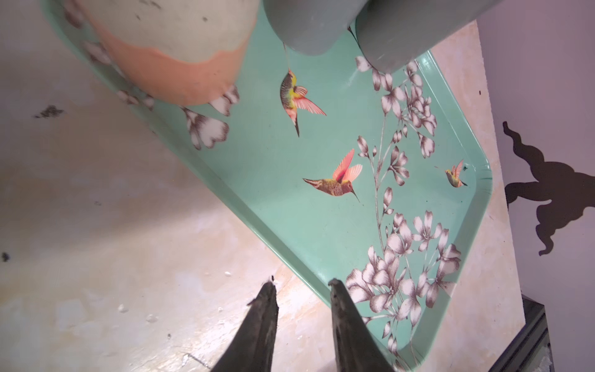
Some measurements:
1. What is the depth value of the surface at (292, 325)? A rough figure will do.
190 mm
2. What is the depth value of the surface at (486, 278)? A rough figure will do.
336 mm
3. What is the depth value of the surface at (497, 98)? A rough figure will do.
426 mm
